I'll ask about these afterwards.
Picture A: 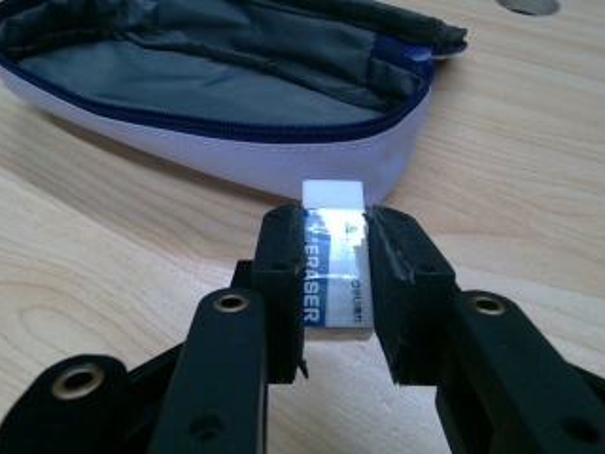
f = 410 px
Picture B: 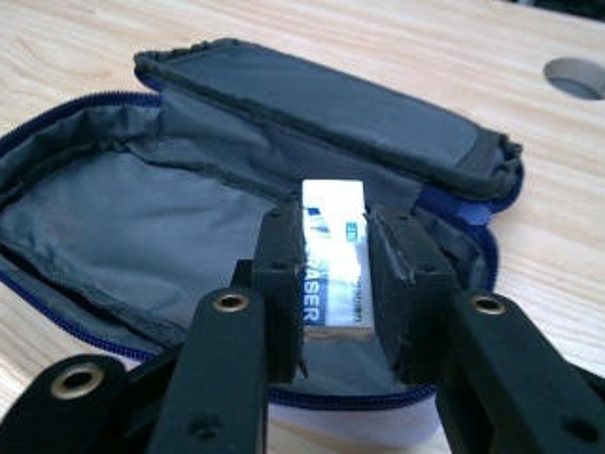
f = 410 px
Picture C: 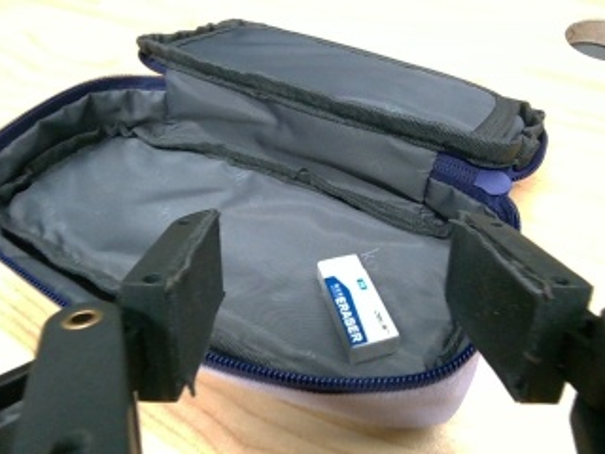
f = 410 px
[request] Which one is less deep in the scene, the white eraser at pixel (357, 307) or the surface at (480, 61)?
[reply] white eraser at pixel (357, 307)
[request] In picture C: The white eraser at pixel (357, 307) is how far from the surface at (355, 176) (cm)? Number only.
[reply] 6.5
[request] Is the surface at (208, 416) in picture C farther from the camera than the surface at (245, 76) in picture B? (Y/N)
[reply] N
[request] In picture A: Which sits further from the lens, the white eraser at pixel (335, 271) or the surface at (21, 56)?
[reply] surface at (21, 56)
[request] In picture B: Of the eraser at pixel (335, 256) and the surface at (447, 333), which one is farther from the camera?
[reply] eraser at pixel (335, 256)
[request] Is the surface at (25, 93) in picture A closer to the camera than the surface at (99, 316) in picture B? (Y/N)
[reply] N
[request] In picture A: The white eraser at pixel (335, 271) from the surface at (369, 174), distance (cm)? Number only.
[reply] 7.4
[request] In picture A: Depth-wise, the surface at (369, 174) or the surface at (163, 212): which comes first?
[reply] surface at (369, 174)
